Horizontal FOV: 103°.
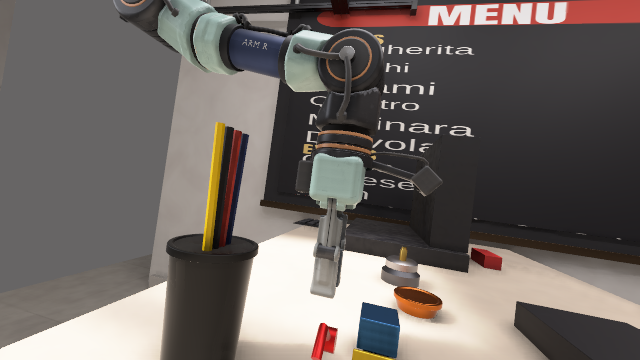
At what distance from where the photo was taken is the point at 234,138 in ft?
1.03

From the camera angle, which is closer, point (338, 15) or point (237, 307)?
point (237, 307)

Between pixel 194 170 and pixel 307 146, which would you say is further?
pixel 194 170

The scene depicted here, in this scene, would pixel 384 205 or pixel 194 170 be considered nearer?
pixel 384 205

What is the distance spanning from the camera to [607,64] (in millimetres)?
1575

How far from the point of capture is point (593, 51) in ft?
5.23

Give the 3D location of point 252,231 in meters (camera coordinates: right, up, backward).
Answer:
(-0.552, -0.421, -2.110)

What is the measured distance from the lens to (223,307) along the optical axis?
282mm

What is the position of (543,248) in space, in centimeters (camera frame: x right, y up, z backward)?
(138.4, -42.4, -159.7)

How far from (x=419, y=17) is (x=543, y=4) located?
0.76 metres

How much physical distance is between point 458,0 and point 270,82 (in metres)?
1.48

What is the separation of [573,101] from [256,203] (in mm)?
2262

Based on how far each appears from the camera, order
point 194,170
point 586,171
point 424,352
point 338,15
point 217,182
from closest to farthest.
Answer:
point 217,182
point 424,352
point 586,171
point 338,15
point 194,170

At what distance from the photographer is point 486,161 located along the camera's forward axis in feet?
5.55

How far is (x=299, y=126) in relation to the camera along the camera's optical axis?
1.99 meters

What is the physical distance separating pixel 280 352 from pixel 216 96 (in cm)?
230.7

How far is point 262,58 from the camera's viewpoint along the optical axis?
308 mm

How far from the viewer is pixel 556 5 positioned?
1.65 m

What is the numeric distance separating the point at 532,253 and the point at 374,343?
187.1cm

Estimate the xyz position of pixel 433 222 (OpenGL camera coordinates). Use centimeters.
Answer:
(41.8, -15.6, -95.0)

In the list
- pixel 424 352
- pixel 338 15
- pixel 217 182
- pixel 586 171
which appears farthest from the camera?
pixel 338 15

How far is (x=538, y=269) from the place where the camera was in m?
1.09

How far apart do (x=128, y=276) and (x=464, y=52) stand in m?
3.40
